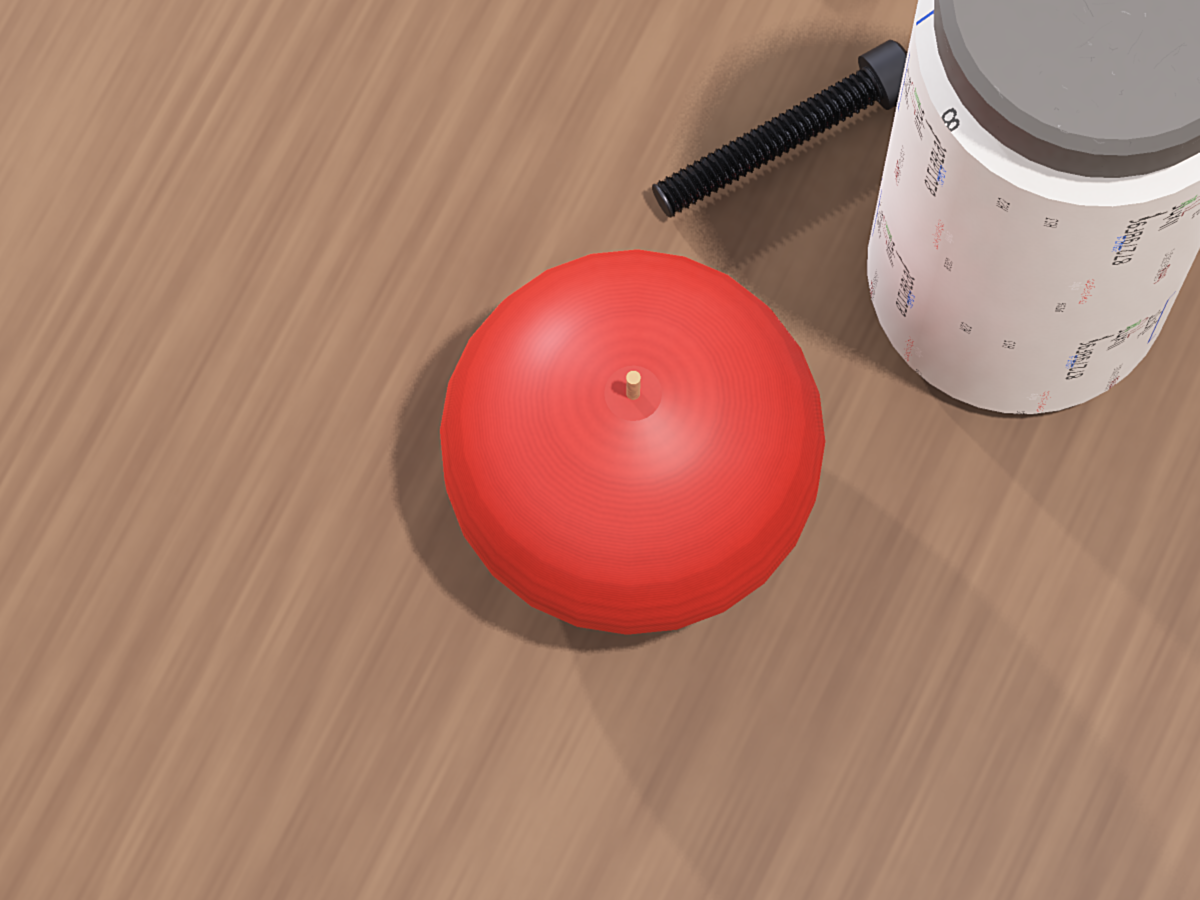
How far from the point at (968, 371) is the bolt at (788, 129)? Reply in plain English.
Around 6.7cm.

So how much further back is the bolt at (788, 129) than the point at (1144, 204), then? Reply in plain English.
Roughly 13.3cm farther from the camera.

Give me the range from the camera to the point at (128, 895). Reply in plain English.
I'd estimate 73.1cm.

